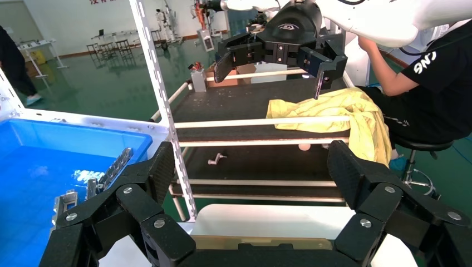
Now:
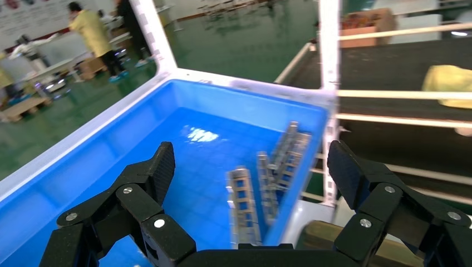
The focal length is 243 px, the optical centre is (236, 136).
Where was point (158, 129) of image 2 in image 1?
out of view
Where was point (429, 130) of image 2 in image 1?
[283, 149]
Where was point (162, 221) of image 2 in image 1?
on the gripper
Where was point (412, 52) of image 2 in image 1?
[263, 90]
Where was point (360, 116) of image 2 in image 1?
[223, 142]
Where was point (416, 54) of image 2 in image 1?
[264, 91]
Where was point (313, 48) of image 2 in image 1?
[190, 87]
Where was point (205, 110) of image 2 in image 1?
[49, 147]
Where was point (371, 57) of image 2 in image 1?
[235, 94]
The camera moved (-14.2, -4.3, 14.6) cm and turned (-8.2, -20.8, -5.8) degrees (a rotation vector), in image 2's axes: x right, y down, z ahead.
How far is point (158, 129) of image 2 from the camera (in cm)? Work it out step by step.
Same point in image 1: out of view, so can't triangulate
Estimated depth ~ 52.9 cm
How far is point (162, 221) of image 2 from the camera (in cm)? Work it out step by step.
Same point in image 1: it moves with the camera, so can't triangulate
Estimated depth ~ 8.6 cm
